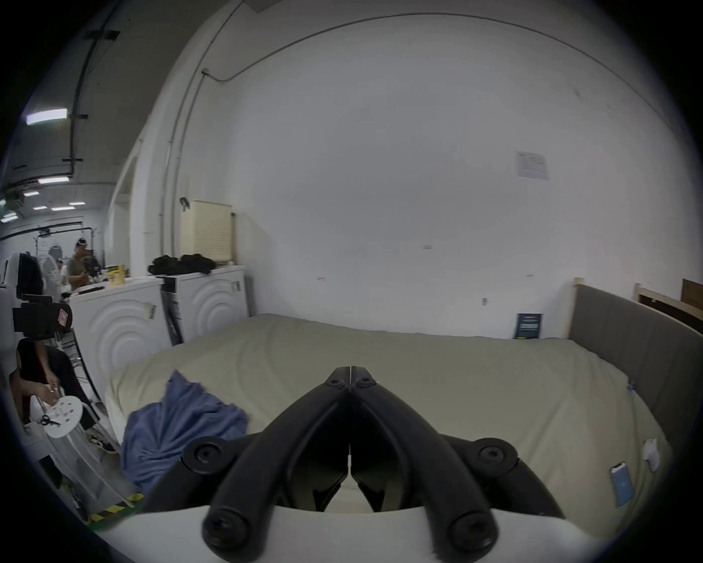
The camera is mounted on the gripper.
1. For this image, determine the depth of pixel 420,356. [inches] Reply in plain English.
From the lens, pixel 420,356 is about 32.2 inches away.
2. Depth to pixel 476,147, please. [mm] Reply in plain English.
The distance between the lens and pixel 476,147 is 854 millimetres.
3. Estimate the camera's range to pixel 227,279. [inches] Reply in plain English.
Pixel 227,279 appears at a camera distance of 45.8 inches.
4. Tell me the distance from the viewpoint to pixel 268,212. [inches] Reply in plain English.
The camera is separated from pixel 268,212 by 52.7 inches.
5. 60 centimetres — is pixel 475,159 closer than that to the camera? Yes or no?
No
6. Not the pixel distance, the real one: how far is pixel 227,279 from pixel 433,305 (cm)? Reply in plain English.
The direct distance between pixel 227,279 and pixel 433,305 works out to 124.8 centimetres.
